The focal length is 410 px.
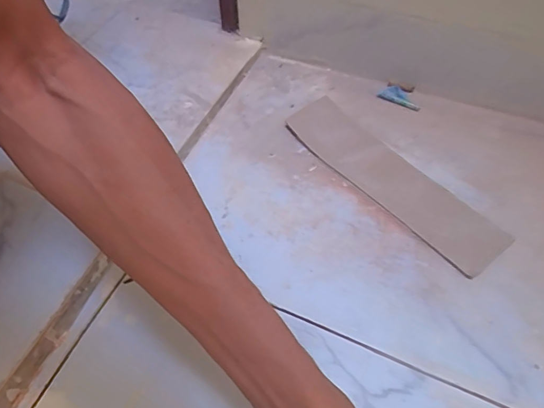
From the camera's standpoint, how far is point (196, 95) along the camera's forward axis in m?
0.55

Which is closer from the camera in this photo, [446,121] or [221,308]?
[221,308]

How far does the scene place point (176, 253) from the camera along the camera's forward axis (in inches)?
9.20

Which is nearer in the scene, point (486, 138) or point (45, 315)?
point (45, 315)

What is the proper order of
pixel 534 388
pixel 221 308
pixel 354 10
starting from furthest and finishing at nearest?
pixel 354 10, pixel 534 388, pixel 221 308

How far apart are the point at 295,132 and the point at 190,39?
0.24m

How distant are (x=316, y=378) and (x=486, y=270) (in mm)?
267

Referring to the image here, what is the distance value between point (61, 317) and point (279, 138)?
0.32 meters

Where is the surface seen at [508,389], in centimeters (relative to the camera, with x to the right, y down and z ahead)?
(20.4, 16.0, 35.8)

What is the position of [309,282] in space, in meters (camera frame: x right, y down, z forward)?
(0.038, 0.080, 0.415)

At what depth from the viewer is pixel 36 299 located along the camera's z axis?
0.38 metres

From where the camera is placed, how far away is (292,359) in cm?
22.9

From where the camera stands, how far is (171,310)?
0.25 meters

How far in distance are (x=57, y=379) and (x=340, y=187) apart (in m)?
0.35

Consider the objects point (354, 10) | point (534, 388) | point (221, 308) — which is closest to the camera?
point (221, 308)

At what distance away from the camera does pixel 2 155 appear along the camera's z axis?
49.7 cm

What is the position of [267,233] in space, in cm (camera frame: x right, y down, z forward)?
(-0.5, 3.2, 44.3)

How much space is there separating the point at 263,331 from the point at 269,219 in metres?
0.23

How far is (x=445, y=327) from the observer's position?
38.7 centimetres

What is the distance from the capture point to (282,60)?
61.4 centimetres

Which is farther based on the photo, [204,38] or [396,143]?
[204,38]

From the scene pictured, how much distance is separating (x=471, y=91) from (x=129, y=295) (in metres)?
0.49

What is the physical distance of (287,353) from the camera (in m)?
0.23
